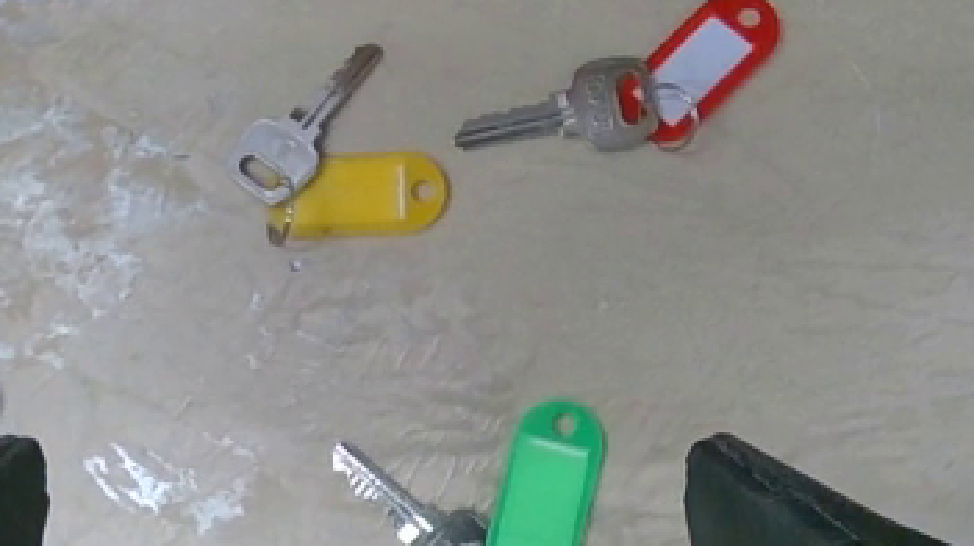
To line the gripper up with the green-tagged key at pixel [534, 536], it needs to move 4 centimetres right.
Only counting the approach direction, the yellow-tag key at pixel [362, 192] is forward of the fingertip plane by 13 centimetres.
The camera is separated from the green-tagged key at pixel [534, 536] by 27 centimetres.
